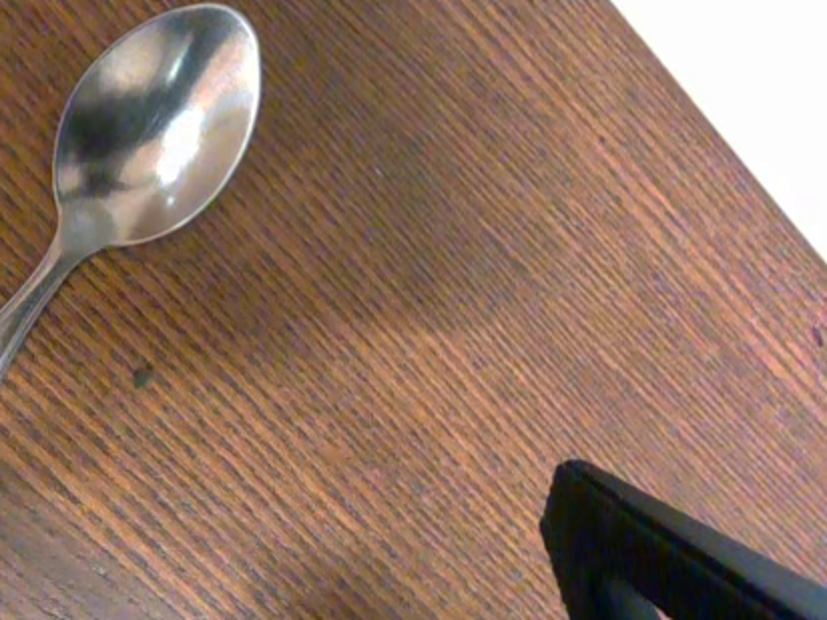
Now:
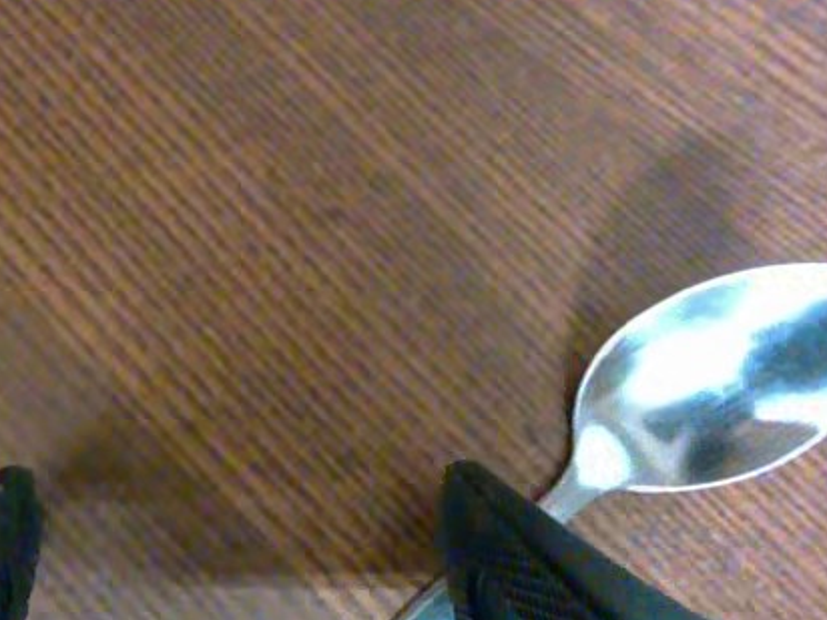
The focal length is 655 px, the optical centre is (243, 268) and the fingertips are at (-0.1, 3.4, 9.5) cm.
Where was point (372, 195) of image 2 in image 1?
[25, 30]
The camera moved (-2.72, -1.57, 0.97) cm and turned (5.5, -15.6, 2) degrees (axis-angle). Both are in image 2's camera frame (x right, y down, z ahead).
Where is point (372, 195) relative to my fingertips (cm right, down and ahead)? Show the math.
In image 1: (25, 30)
Lens distortion: small
Corrected for the turn = (25, 30) rotated by (-5.5, 15.6, -2) degrees = (208, 113)
Shift in x = 208 - 372 = -164 px
Pixels from centre = 208 - 243 = -35 px
Depth = (focal length * move right - pixels from centre * move ahead) / shift = (655 * (-2.72) - (-35) * 0.97) / (-164) = (-1781.6 - (-33.95)) / (-164) = -1747.65 / (-164) = 10.7 cm
Right of the camera = (x - centre x) * depth / focal length = (372 - 243) * 10.7 / 655 = 2.1 cm
Down from the camera = (y - centre y) * depth / focal length = (195 - 268) * 10.7 / 655 = -1.2 cm
From the fingertips = (right, down, depth) - fingertips = (2.1, -1.2, 10.7) - (-0.1, 3.4, 9.5) = (2.2, -4.6, 1.2) cm
Between the fingers? no
